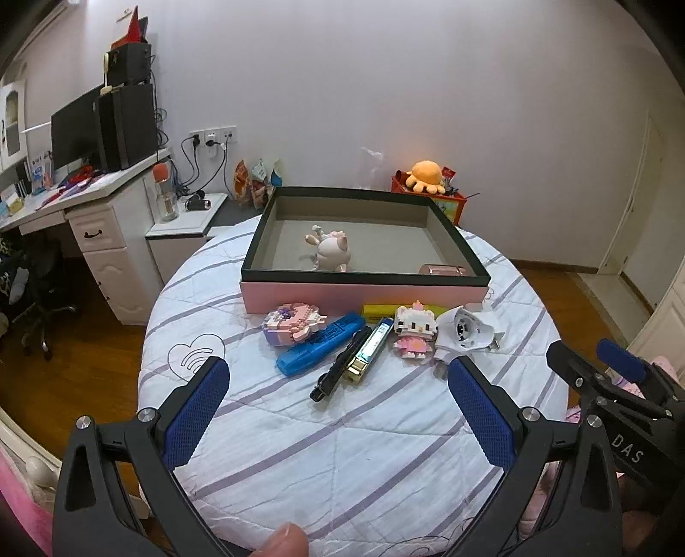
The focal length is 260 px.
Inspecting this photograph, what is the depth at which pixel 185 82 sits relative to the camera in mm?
819

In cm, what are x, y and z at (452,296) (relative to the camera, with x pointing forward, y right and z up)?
(28.3, 13.3, -1.6)

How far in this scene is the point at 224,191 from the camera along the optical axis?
47.94 inches

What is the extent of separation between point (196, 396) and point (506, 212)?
182.2cm

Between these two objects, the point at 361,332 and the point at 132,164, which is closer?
the point at 361,332

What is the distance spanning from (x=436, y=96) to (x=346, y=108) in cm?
45.0

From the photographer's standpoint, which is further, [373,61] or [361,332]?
[373,61]

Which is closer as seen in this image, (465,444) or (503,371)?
(465,444)

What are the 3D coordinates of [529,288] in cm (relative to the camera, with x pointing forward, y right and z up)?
(35.7, 32.5, -1.0)

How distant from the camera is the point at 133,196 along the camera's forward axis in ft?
2.601

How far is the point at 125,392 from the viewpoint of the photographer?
80.2cm

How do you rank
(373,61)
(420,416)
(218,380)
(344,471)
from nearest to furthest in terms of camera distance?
(218,380) → (344,471) → (420,416) → (373,61)

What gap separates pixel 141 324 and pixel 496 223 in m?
2.147

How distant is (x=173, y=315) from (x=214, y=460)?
17.5 cm

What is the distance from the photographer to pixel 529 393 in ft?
0.694

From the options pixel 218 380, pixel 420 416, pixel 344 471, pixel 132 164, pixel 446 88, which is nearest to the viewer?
pixel 218 380

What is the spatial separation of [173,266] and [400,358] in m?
1.140

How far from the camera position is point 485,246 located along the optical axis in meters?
0.441

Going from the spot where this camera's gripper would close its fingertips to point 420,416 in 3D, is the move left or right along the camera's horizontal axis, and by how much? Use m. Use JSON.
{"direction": "right", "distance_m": 0.074}

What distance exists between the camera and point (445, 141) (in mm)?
1122

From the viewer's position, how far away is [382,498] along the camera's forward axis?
5.74 inches

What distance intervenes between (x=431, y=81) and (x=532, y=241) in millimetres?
1370

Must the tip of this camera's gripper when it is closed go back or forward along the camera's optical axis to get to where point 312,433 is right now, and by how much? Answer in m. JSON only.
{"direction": "forward", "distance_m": 0.057}

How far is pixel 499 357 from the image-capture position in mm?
251

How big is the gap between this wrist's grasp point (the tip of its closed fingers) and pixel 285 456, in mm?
114

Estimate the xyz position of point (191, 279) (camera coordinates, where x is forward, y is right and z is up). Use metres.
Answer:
(0.313, -0.193, 0.004)

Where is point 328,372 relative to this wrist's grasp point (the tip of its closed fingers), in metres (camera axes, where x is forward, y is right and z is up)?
(0.089, -0.007, -0.044)
